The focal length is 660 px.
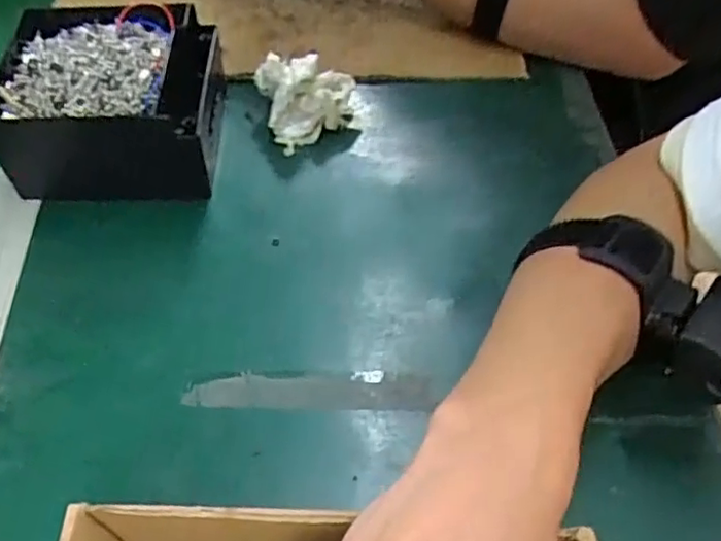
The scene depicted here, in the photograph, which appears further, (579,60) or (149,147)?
(579,60)

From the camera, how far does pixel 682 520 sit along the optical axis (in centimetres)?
33.3

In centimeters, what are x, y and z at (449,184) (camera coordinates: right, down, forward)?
(5.9, -5.8, 46.4)

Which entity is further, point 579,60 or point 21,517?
point 579,60

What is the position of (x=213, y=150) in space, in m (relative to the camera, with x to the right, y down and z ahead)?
(-0.099, -0.080, 0.435)

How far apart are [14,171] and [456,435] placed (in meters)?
0.340

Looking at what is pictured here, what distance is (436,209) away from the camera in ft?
1.477

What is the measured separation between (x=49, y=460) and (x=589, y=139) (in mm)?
403

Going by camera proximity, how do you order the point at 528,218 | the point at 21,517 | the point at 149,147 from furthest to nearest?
1. the point at 528,218
2. the point at 149,147
3. the point at 21,517

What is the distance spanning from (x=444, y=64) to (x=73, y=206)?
297mm

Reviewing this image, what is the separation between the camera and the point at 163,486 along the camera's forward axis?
0.326 meters

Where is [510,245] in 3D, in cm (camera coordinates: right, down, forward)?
(9.2, -1.5, 42.9)

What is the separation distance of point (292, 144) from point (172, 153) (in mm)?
99

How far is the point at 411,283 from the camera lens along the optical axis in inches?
15.93

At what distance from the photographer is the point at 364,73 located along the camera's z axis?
0.523m

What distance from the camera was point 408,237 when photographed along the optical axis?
0.428 metres

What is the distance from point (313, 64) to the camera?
469 millimetres

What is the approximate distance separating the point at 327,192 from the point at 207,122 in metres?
0.100

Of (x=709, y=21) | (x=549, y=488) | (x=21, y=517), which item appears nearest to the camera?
(x=549, y=488)

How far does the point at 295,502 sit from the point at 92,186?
25.0 cm

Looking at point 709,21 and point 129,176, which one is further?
point 709,21

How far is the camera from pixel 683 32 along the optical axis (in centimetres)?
52.3

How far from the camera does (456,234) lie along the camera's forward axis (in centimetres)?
43.6
